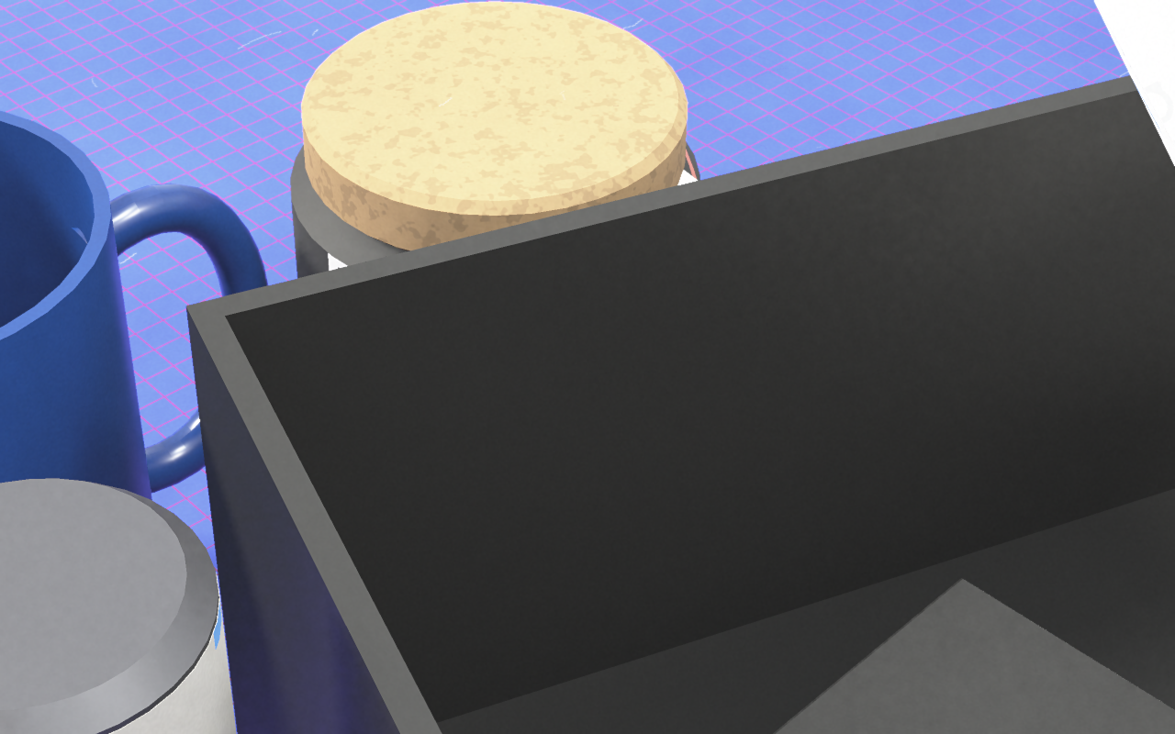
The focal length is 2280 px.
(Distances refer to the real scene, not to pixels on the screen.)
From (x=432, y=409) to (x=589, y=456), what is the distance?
39 millimetres

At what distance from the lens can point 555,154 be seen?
44.6 centimetres

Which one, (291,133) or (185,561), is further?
(291,133)

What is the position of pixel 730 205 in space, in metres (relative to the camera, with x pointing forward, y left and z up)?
(0.416, -0.026, 0.029)

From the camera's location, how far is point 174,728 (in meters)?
0.309

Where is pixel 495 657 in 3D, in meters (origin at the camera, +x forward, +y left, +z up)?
(0.464, 0.019, -0.059)

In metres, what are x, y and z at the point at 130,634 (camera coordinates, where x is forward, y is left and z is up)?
(0.307, 0.061, -0.036)

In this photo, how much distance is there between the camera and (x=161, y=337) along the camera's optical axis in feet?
1.871

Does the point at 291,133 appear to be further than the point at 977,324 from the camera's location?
Yes

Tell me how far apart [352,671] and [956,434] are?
191 mm

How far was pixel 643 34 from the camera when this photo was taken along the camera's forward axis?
687mm

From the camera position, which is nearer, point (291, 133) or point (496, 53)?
point (496, 53)

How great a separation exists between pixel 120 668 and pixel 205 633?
0.014 meters

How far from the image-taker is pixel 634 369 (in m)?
0.431

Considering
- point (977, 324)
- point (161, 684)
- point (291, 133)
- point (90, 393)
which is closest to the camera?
point (161, 684)

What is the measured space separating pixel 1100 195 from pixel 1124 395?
0.061 meters

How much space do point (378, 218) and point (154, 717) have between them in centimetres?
15.8

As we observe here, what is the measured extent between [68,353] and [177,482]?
0.090 meters

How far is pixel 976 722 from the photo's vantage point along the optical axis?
0.439 meters

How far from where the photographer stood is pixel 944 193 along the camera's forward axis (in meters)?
0.438

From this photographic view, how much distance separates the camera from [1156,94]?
0.830ft

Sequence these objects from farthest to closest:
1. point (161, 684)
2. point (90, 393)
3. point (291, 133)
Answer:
point (291, 133) > point (90, 393) > point (161, 684)

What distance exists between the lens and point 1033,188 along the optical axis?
1.468 ft
